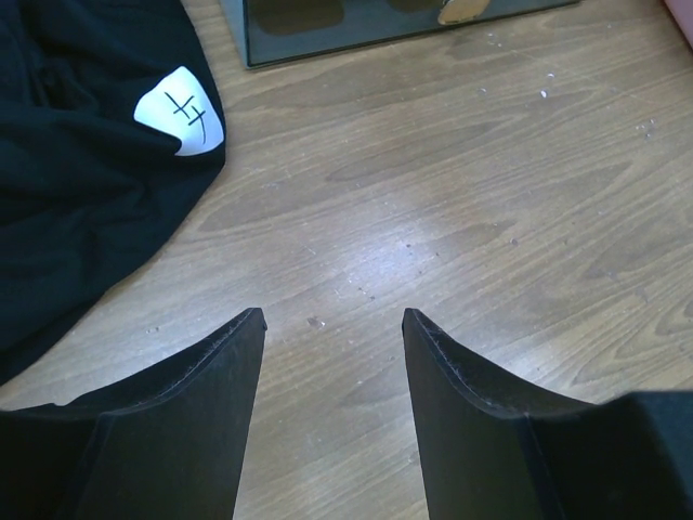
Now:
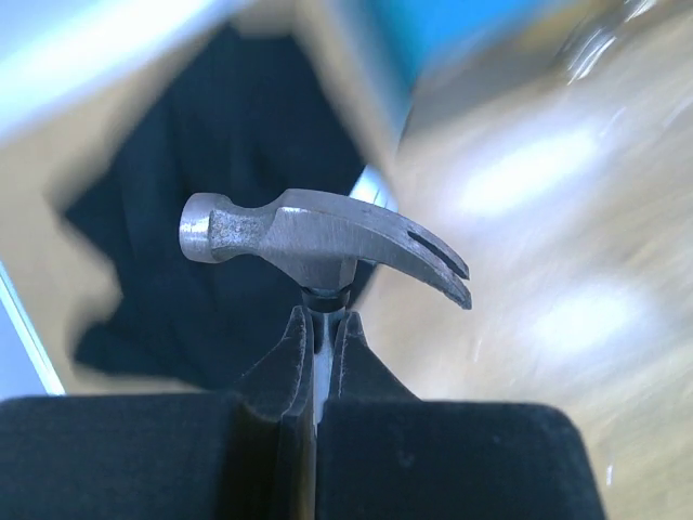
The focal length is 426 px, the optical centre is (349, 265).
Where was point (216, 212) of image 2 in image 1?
out of view
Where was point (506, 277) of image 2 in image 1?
[363, 242]
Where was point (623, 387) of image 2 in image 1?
hidden
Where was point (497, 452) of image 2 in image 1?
on the gripper
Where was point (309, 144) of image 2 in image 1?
[121, 32]
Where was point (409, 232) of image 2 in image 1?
moved
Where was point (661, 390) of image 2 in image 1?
hidden
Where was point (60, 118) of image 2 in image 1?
out of view
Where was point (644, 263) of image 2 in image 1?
[515, 244]
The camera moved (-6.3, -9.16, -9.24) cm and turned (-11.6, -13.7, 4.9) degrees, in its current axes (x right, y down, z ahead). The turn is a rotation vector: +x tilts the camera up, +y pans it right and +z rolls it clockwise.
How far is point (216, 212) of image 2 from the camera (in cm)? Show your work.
In image 1: out of view, so can't triangulate
Estimated depth ≈ 11.1 cm
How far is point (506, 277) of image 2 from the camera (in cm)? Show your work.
In image 1: (363, 242)
Lens distortion: small
Without the rotation = (363, 242) rotated by (11.6, 13.7, -4.9) degrees = (464, 145)
Parallax in y = 145 - 277 = -132 px
Pixels from centre = 145 - 265 = -120 px
Depth = (focal length × move down - pixels from centre × move ahead) / parallax = (426 × (-9.16) - (-120) × (-9.24)) / (-132) = (-3902.16 - 1108.8) / (-132) = -5010.96 / (-132) = 38.0 cm
